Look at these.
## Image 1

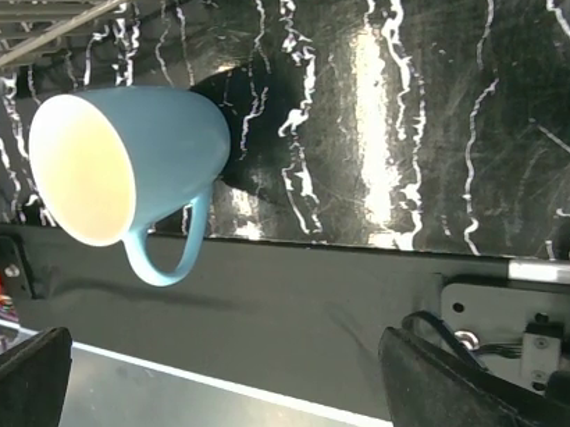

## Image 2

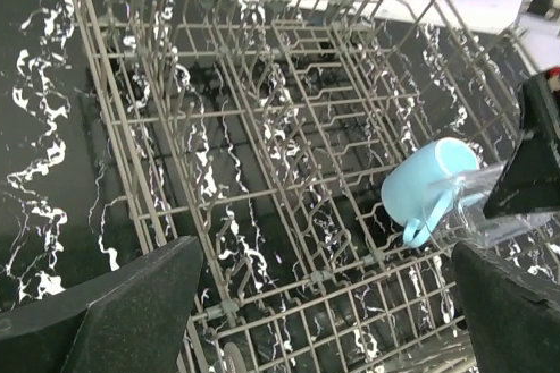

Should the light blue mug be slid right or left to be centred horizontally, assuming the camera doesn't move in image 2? Left
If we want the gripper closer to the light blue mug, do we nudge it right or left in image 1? Left
